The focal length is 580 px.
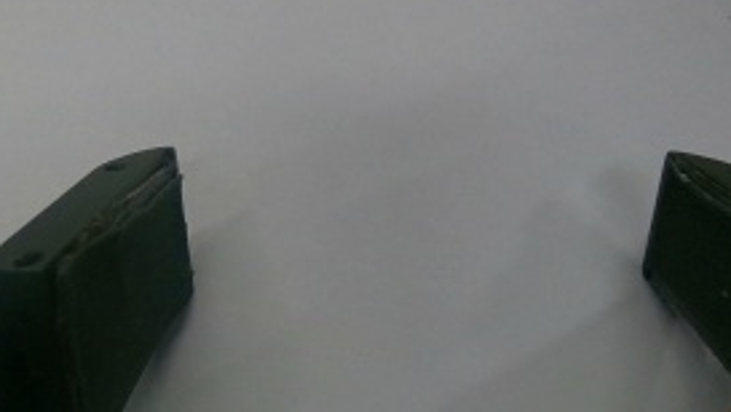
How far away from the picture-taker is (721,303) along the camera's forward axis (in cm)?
7.4

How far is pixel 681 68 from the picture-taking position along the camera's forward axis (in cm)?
13.0

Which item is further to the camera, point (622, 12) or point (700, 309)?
point (622, 12)

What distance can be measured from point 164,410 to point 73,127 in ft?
0.210

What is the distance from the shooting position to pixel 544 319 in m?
0.097

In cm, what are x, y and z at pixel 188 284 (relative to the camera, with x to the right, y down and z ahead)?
(-2.9, 1.3, 9.8)

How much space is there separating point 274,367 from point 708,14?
0.132 meters

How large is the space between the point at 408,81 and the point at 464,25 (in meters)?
0.024

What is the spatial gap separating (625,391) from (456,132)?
2.27 inches

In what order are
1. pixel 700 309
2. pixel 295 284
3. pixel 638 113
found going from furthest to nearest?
pixel 638 113 > pixel 295 284 > pixel 700 309

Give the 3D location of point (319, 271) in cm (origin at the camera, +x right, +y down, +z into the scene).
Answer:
(-0.8, 1.1, 10.2)

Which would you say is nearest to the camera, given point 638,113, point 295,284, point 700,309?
point 700,309

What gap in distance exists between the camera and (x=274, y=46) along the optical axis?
134 millimetres

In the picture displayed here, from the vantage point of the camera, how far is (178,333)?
9.6 centimetres

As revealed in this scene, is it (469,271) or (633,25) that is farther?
(633,25)

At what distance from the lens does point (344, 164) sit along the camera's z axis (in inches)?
4.53

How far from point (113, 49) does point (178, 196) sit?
0.213 feet

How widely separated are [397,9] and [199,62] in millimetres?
49

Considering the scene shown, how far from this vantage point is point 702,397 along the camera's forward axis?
0.090m

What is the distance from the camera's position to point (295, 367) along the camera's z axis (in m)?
0.093

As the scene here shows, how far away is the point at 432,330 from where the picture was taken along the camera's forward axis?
9.6cm

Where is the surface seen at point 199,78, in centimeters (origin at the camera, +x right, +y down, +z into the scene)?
(-3.6, -2.8, 12.8)

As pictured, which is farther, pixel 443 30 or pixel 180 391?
pixel 443 30
